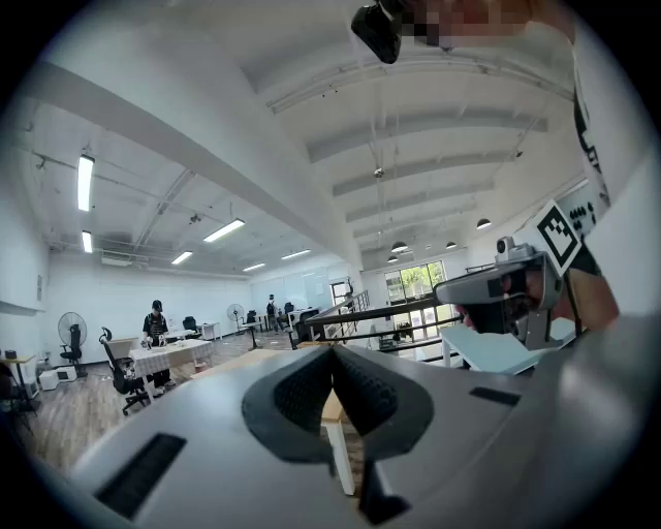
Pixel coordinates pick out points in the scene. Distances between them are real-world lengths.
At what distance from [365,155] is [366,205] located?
7.135 ft

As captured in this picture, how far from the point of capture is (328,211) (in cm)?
341.8

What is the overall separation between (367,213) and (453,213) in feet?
12.841

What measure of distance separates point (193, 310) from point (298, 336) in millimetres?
5594

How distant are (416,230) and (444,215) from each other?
1.397 meters

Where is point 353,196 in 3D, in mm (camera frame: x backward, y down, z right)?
(-4472, -2128, 716)

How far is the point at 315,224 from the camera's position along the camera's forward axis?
237.1 cm

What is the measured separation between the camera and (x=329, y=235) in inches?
121.64

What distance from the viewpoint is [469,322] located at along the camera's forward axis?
157mm

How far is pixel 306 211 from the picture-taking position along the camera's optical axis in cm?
209.9

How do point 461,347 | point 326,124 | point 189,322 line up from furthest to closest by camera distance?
1. point 189,322
2. point 326,124
3. point 461,347

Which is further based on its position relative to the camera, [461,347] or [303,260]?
[303,260]

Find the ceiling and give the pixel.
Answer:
(413, 124)

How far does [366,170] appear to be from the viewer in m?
3.491

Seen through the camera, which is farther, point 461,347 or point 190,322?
point 190,322

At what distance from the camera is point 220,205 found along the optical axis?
3.351 metres

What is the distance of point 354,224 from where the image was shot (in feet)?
19.568

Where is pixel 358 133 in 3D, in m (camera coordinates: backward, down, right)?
(-2.331, -2.449, 0.528)
